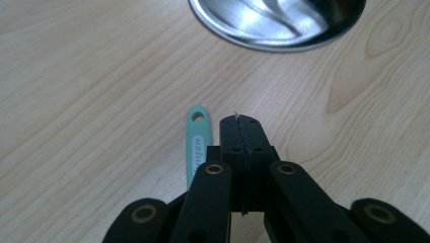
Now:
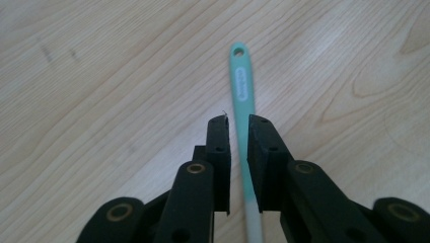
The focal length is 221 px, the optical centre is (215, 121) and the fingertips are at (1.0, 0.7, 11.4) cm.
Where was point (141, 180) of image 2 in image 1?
out of view
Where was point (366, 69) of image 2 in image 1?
[297, 132]
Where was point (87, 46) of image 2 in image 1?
out of view
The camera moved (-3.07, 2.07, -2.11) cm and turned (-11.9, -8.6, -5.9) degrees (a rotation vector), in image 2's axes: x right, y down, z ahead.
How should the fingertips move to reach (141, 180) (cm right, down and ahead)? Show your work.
In image 1: out of view, so can't triangulate
Depth ~ 15.8 cm
Right of the camera = (x - centre x) * depth / focal length = (141 - 215) * 15.8 / 221 = -5.3 cm
Down from the camera = (y - centre y) * depth / focal length = (180 - 121) * 15.8 / 221 = 4.2 cm
From the fingertips = (right, down, depth) - fingertips = (-5.3, 4.2, 15.8) - (1.0, 0.7, 11.4) = (-6.3, 3.5, 4.4) cm
Between the fingers? no
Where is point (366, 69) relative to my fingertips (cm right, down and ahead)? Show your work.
In image 1: (297, 132)
Lens distortion: small
Corrected for the turn = (297, 132) rotated by (11.9, 8.6, 5.9) degrees = (339, 96)
Disparity in x = 339 - 366 = -27 px
Pixels from centre = 339 - 215 = 124 px
Depth = (focal length * move right - pixels from centre * move ahead) / disparity = (221 * (-3.07) - 124 * (-2.11)) / (-27) = (-678.47 - (-261.64)) / (-27) = -416.83 / (-27) = 15.4 cm
Right of the camera ~ 10.7 cm
Down from the camera ~ -3.7 cm
From the fingertips = (right, down, depth) - fingertips = (10.7, -3.7, 15.4) - (1.0, 0.7, 11.4) = (9.7, -4.4, 4.0) cm
Between the fingers? no
